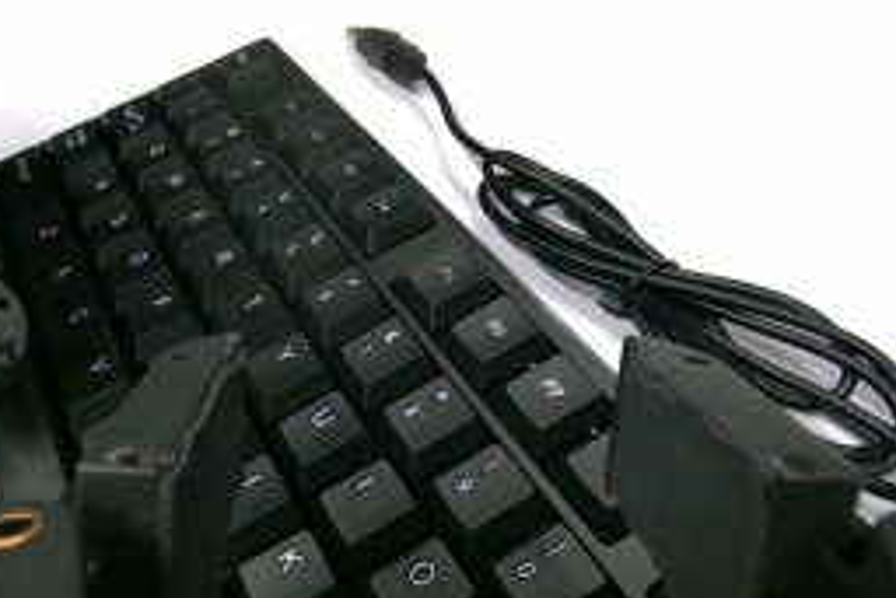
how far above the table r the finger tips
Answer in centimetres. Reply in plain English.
The tips are 5.5 cm up.
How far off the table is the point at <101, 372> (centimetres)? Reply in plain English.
Its height is 1.9 cm.
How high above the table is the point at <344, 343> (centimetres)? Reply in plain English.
Its height is 1.8 cm.
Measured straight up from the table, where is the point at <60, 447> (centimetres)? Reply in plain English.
Its height is 1.6 cm.
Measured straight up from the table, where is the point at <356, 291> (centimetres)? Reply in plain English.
Its height is 2.1 cm.
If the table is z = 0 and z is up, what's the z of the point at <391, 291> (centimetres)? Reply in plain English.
It's 1.8 cm up.
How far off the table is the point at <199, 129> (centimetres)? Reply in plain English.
Its height is 2.0 cm.
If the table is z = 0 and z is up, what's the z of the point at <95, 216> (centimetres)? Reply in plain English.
It's 1.8 cm up.
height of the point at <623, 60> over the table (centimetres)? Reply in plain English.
It's 0.0 cm up.
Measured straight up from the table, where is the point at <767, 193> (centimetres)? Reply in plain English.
It's 0.0 cm up.
